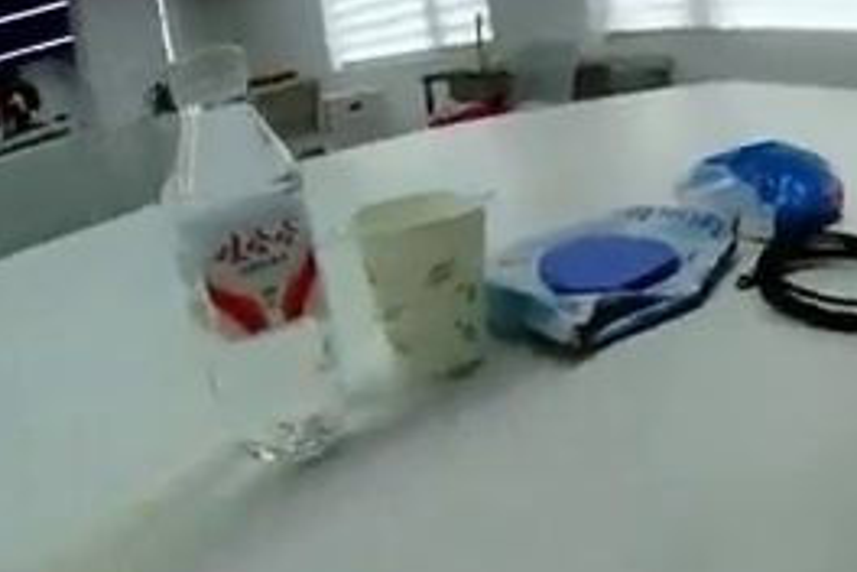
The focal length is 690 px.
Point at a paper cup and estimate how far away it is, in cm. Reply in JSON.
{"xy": [423, 242], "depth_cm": 31.7}
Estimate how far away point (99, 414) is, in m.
0.368
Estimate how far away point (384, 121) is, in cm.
368.2
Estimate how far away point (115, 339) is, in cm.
48.2
